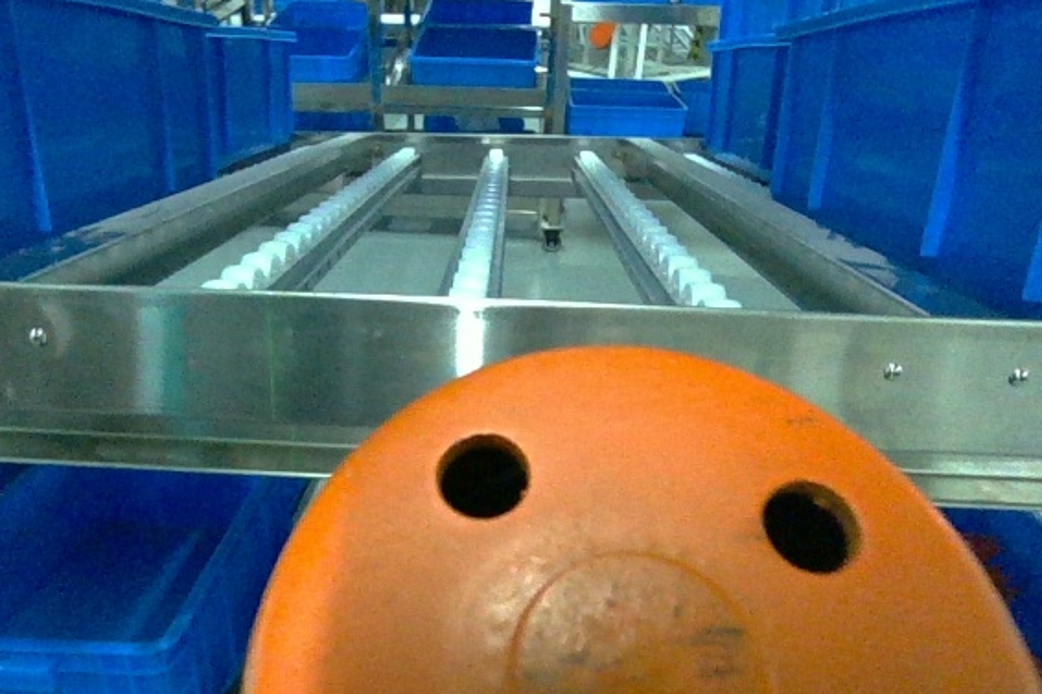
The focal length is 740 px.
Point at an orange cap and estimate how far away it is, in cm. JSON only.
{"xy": [637, 610], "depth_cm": 6.3}
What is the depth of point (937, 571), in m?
0.065
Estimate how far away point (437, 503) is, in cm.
7.1
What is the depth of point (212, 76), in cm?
86.9
